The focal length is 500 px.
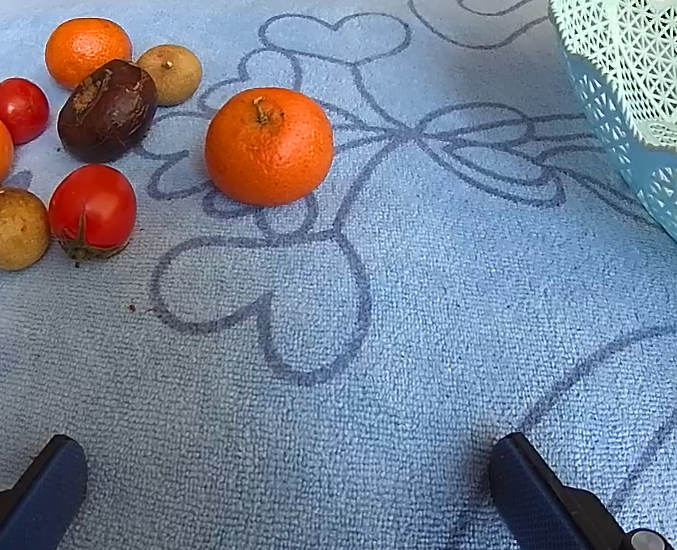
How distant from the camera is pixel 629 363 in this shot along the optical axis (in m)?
0.13

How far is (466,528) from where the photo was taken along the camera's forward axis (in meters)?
0.10

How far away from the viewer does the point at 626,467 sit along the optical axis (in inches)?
4.27

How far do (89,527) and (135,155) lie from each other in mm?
129

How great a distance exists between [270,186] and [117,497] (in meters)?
0.09

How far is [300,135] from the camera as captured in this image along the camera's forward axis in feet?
0.45

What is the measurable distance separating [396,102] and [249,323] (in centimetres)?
11.7

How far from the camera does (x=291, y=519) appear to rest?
9.8 cm

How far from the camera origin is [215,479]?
102mm

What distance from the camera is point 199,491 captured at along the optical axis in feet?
0.33

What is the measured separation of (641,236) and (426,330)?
103mm

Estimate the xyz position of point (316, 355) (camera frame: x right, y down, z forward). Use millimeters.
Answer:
(-5, 20, 123)

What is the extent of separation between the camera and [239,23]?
0.23 meters

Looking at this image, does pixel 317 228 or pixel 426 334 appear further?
pixel 317 228

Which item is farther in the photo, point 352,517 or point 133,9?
point 133,9

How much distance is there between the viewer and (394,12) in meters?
0.25

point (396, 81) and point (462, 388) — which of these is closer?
point (462, 388)

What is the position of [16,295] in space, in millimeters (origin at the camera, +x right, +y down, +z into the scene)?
(-96, 5, 127)

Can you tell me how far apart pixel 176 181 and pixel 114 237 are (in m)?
0.04

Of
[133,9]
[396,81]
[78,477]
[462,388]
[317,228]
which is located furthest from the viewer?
[133,9]

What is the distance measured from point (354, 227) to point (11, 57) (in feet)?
0.74

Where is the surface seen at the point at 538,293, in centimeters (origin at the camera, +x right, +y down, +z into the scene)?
(6.0, 0.5, 14.1)

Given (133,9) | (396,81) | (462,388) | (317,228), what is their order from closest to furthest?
(462,388), (317,228), (396,81), (133,9)
